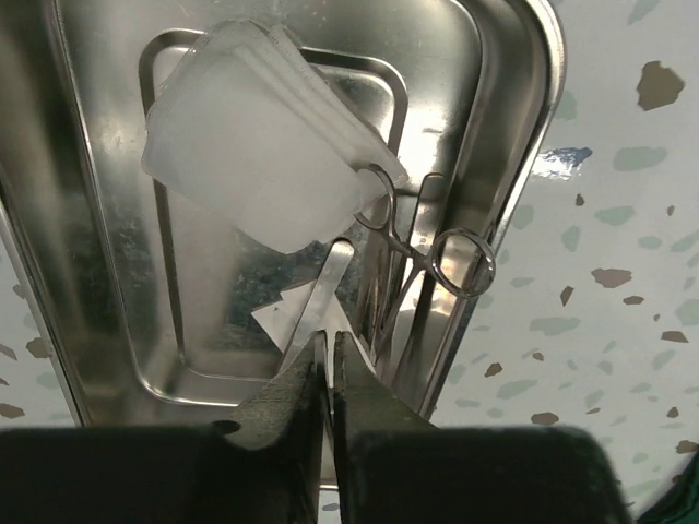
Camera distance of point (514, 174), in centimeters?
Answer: 12.6
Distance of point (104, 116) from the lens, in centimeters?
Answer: 15.4
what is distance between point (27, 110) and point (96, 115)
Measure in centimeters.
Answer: 2.3
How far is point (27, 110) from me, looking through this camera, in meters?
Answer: 0.134
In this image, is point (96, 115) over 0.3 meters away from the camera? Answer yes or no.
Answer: no
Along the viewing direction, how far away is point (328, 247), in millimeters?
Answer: 189
